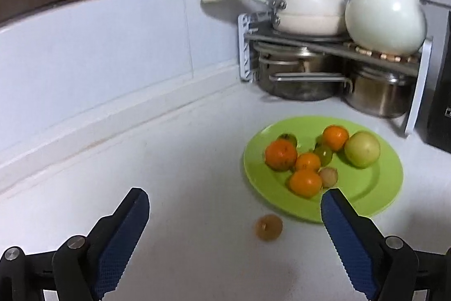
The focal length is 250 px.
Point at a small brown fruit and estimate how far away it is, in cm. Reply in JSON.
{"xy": [269, 228], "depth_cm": 22.9}
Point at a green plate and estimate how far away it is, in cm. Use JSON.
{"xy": [381, 190], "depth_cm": 26.2}
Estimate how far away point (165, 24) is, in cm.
44.6
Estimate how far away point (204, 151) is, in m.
0.382
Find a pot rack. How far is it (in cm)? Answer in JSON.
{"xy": [332, 50], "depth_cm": 40.8}
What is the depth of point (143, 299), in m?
0.180
